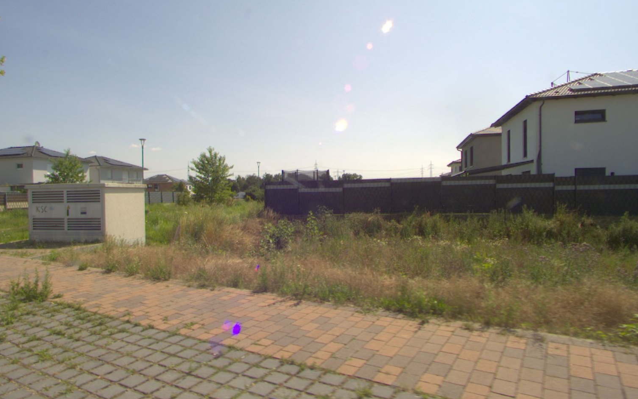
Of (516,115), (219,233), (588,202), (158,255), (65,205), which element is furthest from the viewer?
(516,115)

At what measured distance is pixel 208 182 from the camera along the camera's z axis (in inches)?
1229

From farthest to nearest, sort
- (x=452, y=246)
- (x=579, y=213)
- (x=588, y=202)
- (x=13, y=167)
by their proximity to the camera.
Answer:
(x=13, y=167) > (x=588, y=202) > (x=579, y=213) > (x=452, y=246)

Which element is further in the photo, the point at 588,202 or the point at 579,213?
the point at 588,202

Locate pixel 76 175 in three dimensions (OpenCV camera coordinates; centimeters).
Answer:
(-1679, -162, 2766)

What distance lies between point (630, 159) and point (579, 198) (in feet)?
17.4

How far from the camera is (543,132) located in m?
24.1

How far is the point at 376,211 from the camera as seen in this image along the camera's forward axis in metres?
22.5

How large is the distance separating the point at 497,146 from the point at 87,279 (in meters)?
37.4

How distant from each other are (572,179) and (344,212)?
10827 millimetres

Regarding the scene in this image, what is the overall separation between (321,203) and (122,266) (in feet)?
51.2

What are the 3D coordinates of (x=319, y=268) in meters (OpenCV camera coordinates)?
(0.00, 1.16, 7.34)

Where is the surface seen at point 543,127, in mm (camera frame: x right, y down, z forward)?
(12326, -3814, 24151)

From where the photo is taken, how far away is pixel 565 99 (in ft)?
78.3

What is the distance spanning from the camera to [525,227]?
19.1 meters

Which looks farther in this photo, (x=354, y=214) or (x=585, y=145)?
(x=585, y=145)

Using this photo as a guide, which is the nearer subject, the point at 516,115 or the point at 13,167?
the point at 516,115

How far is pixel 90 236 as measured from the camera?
11919 mm

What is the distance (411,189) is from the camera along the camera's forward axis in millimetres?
22134

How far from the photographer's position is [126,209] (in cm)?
1275

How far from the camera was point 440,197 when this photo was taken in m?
21.9

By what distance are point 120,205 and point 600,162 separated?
24.0 meters

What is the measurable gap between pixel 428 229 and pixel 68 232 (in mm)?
14490
